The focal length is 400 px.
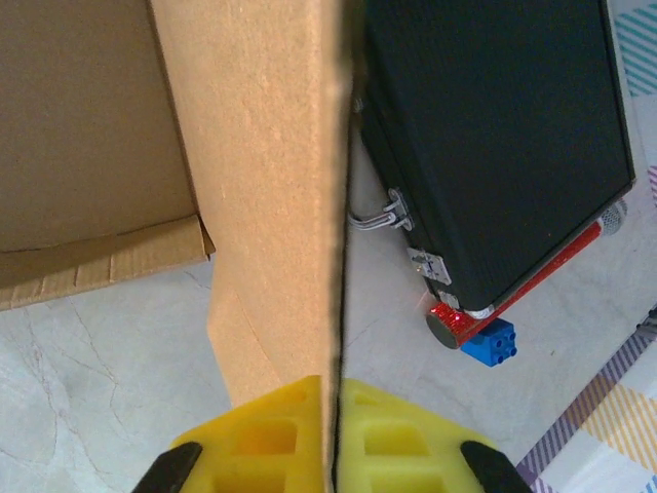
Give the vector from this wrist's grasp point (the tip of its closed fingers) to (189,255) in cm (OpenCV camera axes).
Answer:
(-7.5, -3.1, 12.9)

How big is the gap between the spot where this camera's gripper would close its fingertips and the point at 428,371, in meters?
0.313

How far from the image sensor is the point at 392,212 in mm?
293

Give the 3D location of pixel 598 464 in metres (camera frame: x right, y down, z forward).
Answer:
(0.342, 0.269, 0.497)

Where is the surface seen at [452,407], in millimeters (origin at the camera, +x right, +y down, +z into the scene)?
(129, 160, 403)

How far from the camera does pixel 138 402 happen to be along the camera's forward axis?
27.1 cm

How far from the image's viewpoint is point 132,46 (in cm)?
21.0

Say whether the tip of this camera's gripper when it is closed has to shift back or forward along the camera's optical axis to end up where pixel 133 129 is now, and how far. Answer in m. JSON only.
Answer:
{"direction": "forward", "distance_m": 0.129}

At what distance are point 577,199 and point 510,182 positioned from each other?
0.260 feet

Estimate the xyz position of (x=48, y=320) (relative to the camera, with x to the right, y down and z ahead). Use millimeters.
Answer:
(-165, 44, 239)

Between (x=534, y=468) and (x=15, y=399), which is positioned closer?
(x=15, y=399)

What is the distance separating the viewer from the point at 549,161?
299 mm

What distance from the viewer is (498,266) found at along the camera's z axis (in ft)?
0.981

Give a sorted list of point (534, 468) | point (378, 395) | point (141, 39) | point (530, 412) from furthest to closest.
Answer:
point (534, 468)
point (530, 412)
point (141, 39)
point (378, 395)

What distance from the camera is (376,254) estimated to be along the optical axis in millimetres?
329

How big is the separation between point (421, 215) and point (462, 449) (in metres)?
0.229

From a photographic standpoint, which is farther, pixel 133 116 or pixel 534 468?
pixel 534 468

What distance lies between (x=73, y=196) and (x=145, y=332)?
9.6cm

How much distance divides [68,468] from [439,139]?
0.320 m

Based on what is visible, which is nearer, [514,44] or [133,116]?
[133,116]

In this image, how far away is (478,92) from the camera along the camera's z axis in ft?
0.851

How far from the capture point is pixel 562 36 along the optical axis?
28.1 cm

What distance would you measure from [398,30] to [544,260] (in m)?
0.208

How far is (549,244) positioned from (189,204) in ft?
0.893

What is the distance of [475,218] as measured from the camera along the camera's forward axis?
28.0 centimetres

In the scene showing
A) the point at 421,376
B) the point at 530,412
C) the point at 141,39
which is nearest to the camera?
the point at 141,39

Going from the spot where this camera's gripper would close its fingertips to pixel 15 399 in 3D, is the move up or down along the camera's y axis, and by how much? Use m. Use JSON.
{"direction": "down", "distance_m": 0.056}
